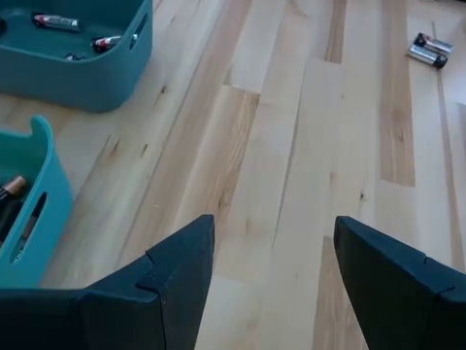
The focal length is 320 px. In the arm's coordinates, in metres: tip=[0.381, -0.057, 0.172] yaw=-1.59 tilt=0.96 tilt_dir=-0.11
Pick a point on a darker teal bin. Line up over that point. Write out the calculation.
Darker teal bin: pixel (17, 66)
Going straight down, the gripper lands at: (236, 321)
Error right in the picture ≈ -0.191 m
Error up in the picture ≈ 0.174 m
Picture right, in the arm's axes = (cos(yaw), sin(yaw)) = (cos(-1.59), sin(-1.59)) = (-0.019, -1.000)
Picture up, in the arm's axes = (-sin(yaw), cos(yaw)) = (1.000, -0.019)
Move = error right * picture right + error up * picture up = -0.191 * (-0.019, -1.000) + 0.174 * (1.000, -0.019) = (0.178, 0.188) m
New position = tip + move = (0.381, -0.057) + (0.178, 0.188) = (0.559, 0.131) m
Length of the move = sqrt(0.178^2 + 0.188^2) = 0.259 m
Lined up before the move (within 0.02 m)? 0.259 >= 0.02, so no
